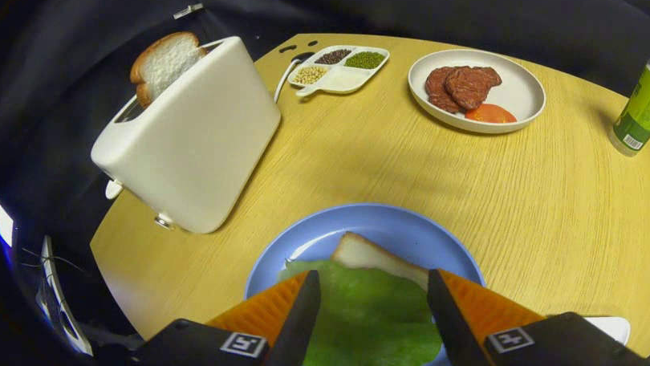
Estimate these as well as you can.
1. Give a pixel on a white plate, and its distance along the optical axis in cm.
(525,93), 28.6 cm
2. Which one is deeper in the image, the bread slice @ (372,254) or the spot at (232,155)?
the spot at (232,155)
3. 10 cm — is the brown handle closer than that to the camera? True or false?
no brown handle in view
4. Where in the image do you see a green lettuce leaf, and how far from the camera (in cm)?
(368,322), 16.4 cm
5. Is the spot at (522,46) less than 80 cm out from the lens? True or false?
true
